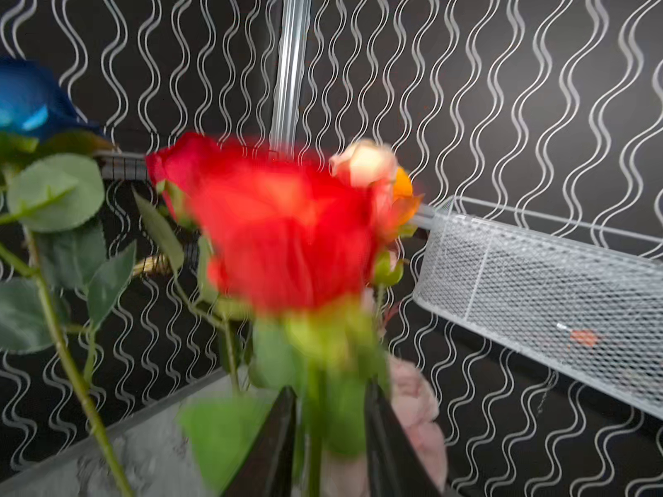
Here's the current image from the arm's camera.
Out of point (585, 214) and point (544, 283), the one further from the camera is point (585, 214).
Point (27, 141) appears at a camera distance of 126 mm.
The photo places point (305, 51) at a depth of 547 mm.
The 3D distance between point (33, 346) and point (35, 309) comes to 16 mm.
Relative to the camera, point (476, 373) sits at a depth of 443 mm.
